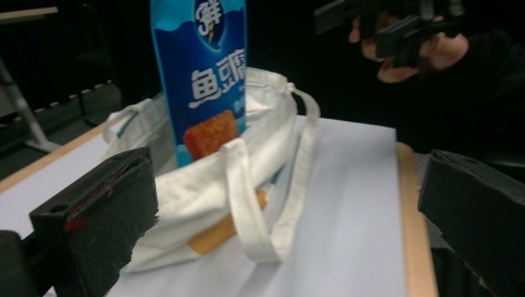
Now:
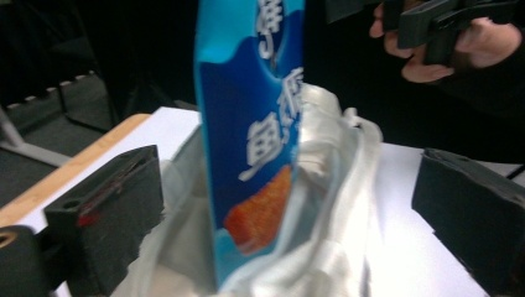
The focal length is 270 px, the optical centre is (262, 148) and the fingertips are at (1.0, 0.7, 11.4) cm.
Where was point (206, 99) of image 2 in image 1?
[160, 50]
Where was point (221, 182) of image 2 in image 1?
[175, 105]
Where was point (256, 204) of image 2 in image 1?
[205, 131]
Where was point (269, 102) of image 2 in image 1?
[207, 61]
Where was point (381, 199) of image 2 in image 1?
[317, 156]
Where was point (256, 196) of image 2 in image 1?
[204, 124]
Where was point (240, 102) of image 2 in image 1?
[185, 55]
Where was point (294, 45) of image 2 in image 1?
[234, 33]
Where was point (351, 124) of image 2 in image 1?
[286, 92]
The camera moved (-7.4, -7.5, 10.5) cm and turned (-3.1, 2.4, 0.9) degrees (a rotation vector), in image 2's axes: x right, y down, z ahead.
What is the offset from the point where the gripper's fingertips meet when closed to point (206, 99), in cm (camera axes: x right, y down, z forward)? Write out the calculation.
In image 1: (160, 50)
Lens distortion: small
Corrected for the turn = (160, 50) rotated by (3.1, -2.4, -0.9) degrees = (143, 33)
Disparity in y = 33 - 99 = -66 px
Pixels from centre = 33 - 148 = -115 px
Depth = (focal length * move down - pixels from centre * move ahead) / disparity = (270 * (-7.5) - (-115) * 10.5) / (-66) = (-2025 - (-1207.5)) / (-66) = -817.5 / (-66) = 12.4 cm
Right of the camera = (x - centre x) * depth / focal length = (206 - 262) * 12.4 / 270 = -2.6 cm
Down from the camera = (y - centre y) * depth / focal length = (99 - 148) * 12.4 / 270 = -2.3 cm
From the fingertips = (right, down, depth) - fingertips = (-2.6, -2.3, 12.4) - (1.0, 0.7, 11.4) = (-3.6, -3.0, 1.0) cm
Between the fingers? no
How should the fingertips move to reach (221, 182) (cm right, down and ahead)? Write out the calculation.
In image 1: (175, 105)
Lens distortion: small
Corrected for the turn = (175, 105) rotated by (3.1, -2.4, -0.9) degrees = (161, 91)
Disparity in y = 91 - 182 = -91 px
Pixels from centre = 91 - 148 = -57 px
Depth = (focal length * move down - pixels from centre * move ahead) / disparity = (270 * (-7.5) - (-57) * 10.5) / (-91) = (-2025 - (-598.5)) / (-91) = -1426.5 / (-91) = 15.7 cm
Right of the camera = (x - centre x) * depth / focal length = (221 - 262) * 15.7 / 270 = -2.4 cm
Down from the camera = (y - centre y) * depth / focal length = (182 - 148) * 15.7 / 270 = 2.0 cm
From the fingertips = (right, down, depth) - fingertips = (-2.4, 2.0, 15.7) - (1.0, 0.7, 11.4) = (-3.4, 1.3, 4.3) cm
Between the fingers? no
